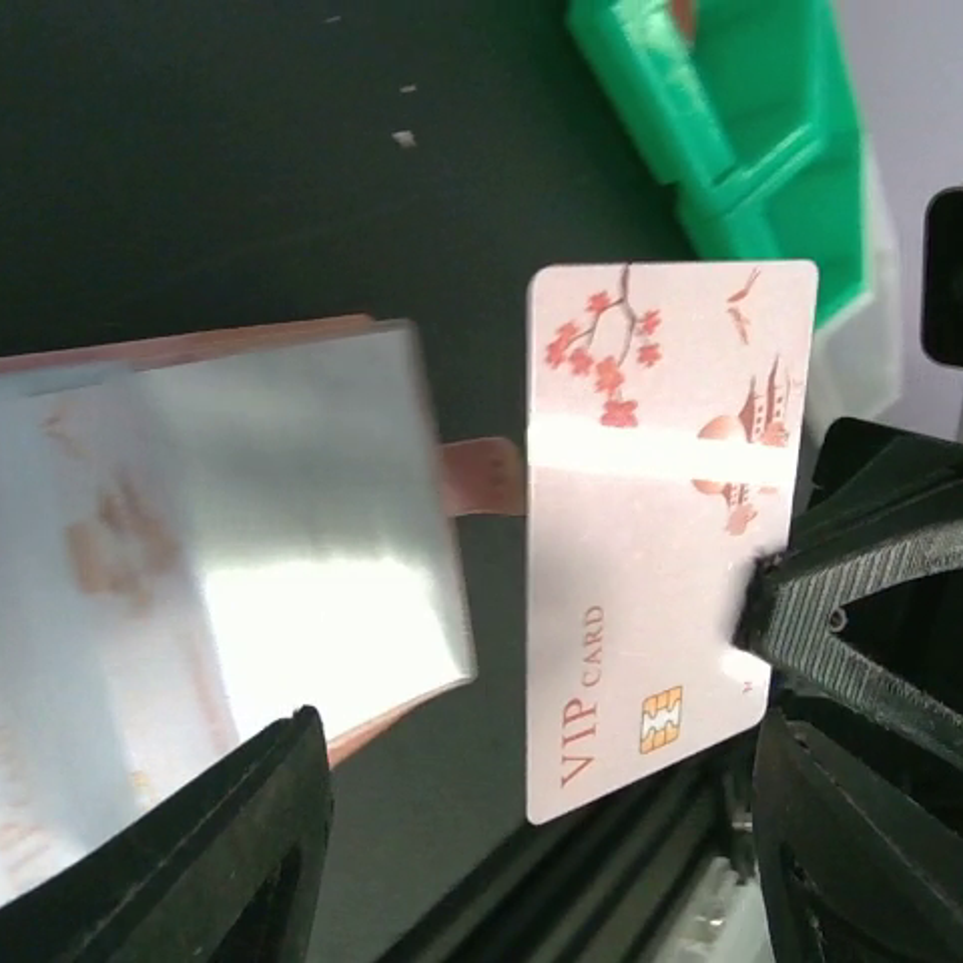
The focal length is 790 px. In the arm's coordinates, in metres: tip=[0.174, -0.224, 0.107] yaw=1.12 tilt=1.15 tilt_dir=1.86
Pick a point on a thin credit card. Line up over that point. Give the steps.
Thin credit card: pixel (667, 370)
Going straight down, the gripper lands at: (132, 723)
Error right in the picture ~ 0.016 m
Error up in the picture ~ 0.053 m
Picture right, in the arm's axes = (cos(yaw), sin(yaw)) = (cos(1.12), sin(1.12)) = (0.436, 0.900)
Picture up, in the arm's axes = (-sin(yaw), cos(yaw)) = (-0.900, 0.436)
Move = error right * picture right + error up * picture up = 0.016 * (0.436, 0.900) + 0.053 * (-0.900, 0.436) = (-0.041, 0.038) m
Goal = tip + move = (0.174, -0.224) + (-0.041, 0.038) = (0.133, -0.186) m
Length of the move = sqrt((-0.041)**2 + 0.038**2) = 0.056 m
Lined up to begin with (within 0.02 m)? 0.056 >= 0.02, so no
